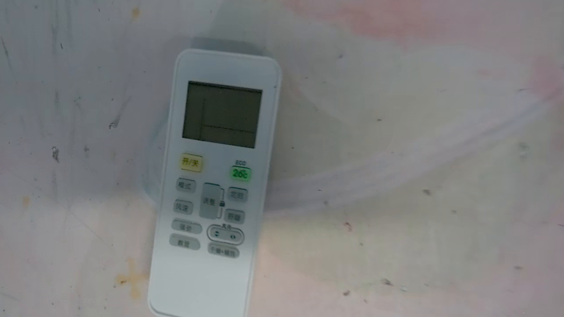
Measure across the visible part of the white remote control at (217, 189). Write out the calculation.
Actual span ≈ 5.4 cm
Opposite edges: (162, 182), (264, 196)
Apparent span = √((264 - 162)² + (196 - 182)²) = 103 px
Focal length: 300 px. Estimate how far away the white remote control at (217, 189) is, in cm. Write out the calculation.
Depth = focal length × actual span / apparent span = 300 × 5.4 / 103 = 15.7 cm
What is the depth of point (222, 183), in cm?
15.2
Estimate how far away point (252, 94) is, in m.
0.148
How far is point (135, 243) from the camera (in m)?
0.177
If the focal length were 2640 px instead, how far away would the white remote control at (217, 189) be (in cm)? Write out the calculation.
Depth = focal length × actual span / apparent span = 2640 × 5.4 / 103 = 138.4 cm
